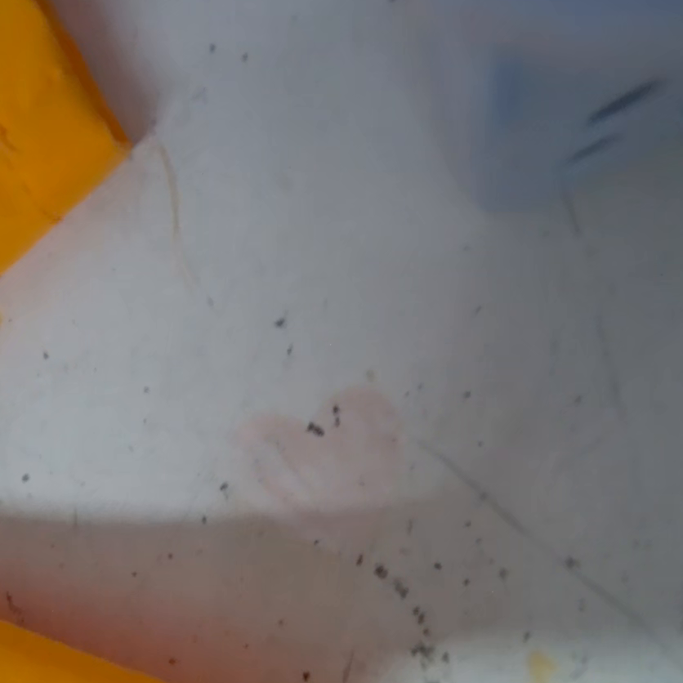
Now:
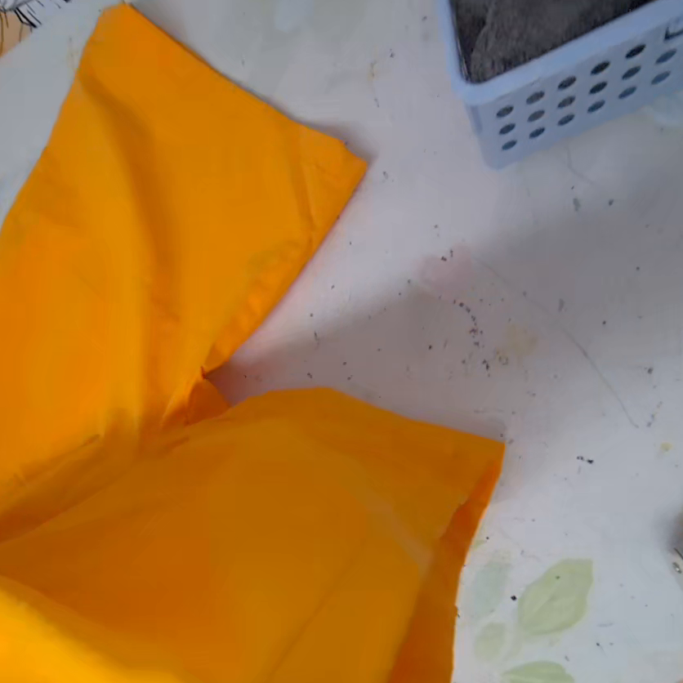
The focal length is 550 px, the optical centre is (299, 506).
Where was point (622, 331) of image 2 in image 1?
out of view
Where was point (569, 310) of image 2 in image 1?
out of view
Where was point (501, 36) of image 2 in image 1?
out of view
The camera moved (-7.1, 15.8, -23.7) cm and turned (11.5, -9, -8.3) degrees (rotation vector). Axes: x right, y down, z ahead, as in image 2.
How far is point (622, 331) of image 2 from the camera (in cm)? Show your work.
In image 1: out of view, so can't triangulate
Depth ~ 30.6 cm
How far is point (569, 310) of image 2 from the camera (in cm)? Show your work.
In image 1: out of view, so can't triangulate
Depth ~ 31.9 cm
